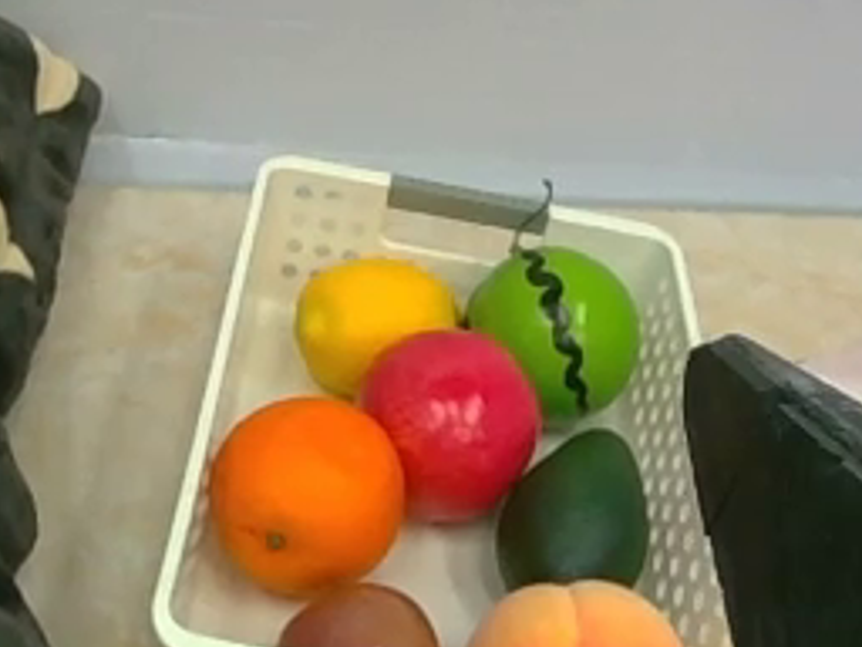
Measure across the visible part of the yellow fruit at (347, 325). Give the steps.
True span ≈ 7.0 cm
Opposite edges: (303, 356), (426, 273)
Span in pixels = sqrt((426 - 303)^2 + (356 - 273)^2) = 148 px
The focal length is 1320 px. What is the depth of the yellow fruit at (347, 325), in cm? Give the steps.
Distance = focal length * true span / span in pixels = 1320 * 7.0 / 148 = 62.4 cm
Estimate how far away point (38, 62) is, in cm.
68.6
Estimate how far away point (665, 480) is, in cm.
56.8
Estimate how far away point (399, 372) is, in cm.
56.1
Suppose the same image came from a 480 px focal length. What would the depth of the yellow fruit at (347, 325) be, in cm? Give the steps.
Distance = focal length * true span / span in pixels = 480 * 7.0 / 148 = 22.7 cm
